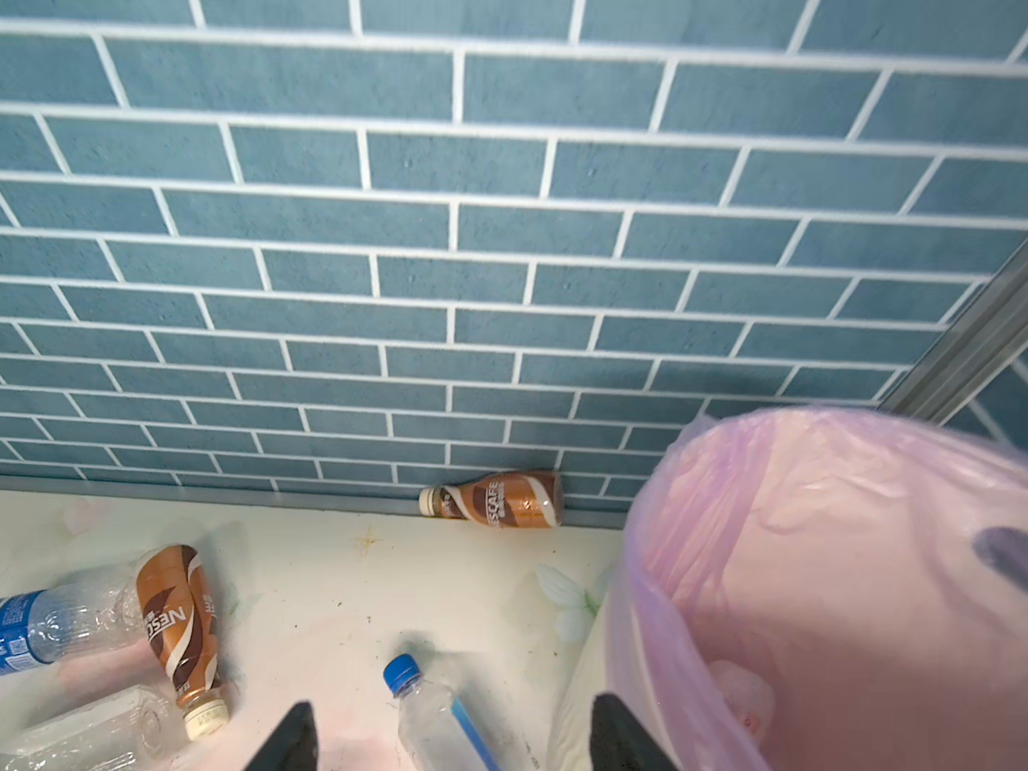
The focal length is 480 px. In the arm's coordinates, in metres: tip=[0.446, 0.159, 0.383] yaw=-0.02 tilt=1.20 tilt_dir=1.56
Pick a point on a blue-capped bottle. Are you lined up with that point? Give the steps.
Blue-capped bottle: pixel (461, 762)
Going straight down, the gripper lands: below the picture
Gap right in the picture ≈ 0.009 m
Gap up in the picture ≈ 0.061 m
Picture right, in the arm's axes = (cos(yaw), sin(yaw)) = (cos(-0.02), sin(-0.02)) = (1.000, -0.020)
Picture up, in the arm's axes = (-sin(yaw), cos(yaw)) = (0.020, 1.000)
Move = gap right × picture right + gap up × picture up = 0.009 × (1.000, -0.020) + 0.061 × (0.020, 1.000) = (0.010, 0.061) m
New position = tip + move = (0.446, 0.159) + (0.010, 0.061) = (0.456, 0.220) m
Length of the move = √(0.010² + 0.061²) = 0.062 m
Lined up (within 0.02 m)? 0.062 ≥ 0.02, so no
